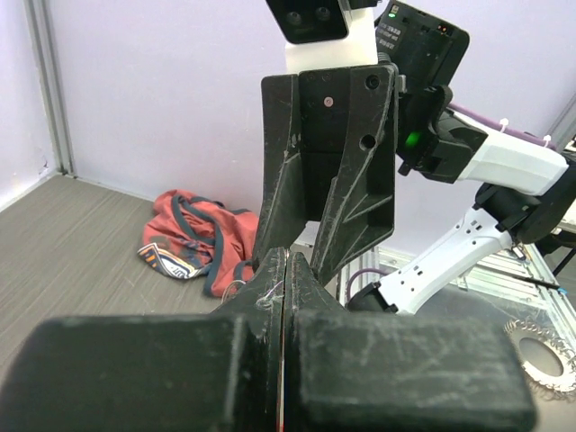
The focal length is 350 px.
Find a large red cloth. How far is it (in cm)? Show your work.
Position in the image: (194, 238)
Edge pixels: (190, 278), (214, 201)
Apparent span = sqrt((214 - 190)^2 + (278 - 201)^2) = 81 px
Real span ≈ 17.0 cm
Depth = focal length * real span / apparent span = 350 * 17.0 / 81 = 73.5 cm
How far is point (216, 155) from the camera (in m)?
0.805
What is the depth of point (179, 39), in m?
0.675
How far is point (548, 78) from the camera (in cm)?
60.7
